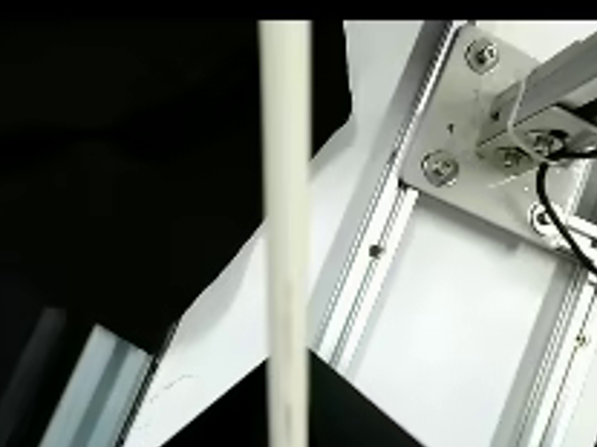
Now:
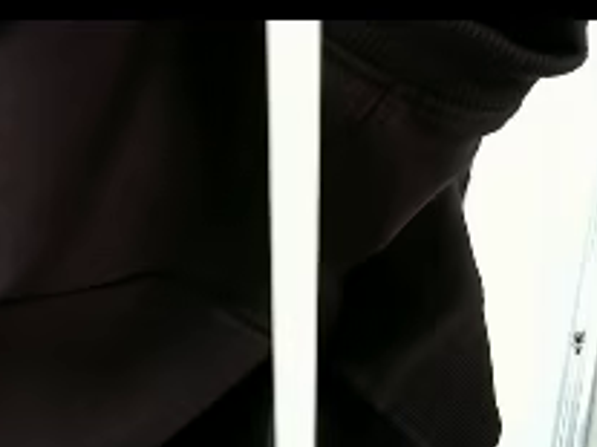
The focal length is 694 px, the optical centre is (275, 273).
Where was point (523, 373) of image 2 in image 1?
[383, 70]
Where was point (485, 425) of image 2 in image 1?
[333, 98]
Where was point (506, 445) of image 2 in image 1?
[356, 127]
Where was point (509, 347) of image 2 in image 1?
[374, 47]
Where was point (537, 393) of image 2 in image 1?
[393, 89]
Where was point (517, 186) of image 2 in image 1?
out of view
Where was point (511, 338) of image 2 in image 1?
[378, 40]
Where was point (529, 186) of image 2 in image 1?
out of view
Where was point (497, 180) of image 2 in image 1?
out of view
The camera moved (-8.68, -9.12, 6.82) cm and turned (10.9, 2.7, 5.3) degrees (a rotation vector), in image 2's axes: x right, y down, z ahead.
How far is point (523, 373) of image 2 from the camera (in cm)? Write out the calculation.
In image 1: (383, 70)
Lens distortion: small
Without the rotation = (383, 70) rotated by (-10.9, -2.7, -5.3) degrees = (334, 201)
Parallax in x = 334 - 523 = -189 px
Pixels from centre = 334 - 275 = 59 px
Depth = (focal length · move right - pixels from centre · move ahead) / parallax = (694 · (-8.68) - 59 · 6.82) / (-189) = (-6023.92 - 402.38) / (-189) = -6426.3 / (-189) = 34.0 cm
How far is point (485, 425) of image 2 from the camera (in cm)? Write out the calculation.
In image 1: (333, 98)
Lens distortion: small
Without the rotation = (333, 98) rotated by (-10.9, -2.7, -5.3) degrees = (289, 231)
Parallax in x = 289 - 485 = -196 px
Pixels from centre = 289 - 275 = 14 px
Depth = (focal length · move right - pixels from centre · move ahead) / parallax = (694 · (-8.68) - 14 · 6.82) / (-196) = (-6023.92 - 95.48) / (-196) = -6119.4 / (-196) = 31.2 cm
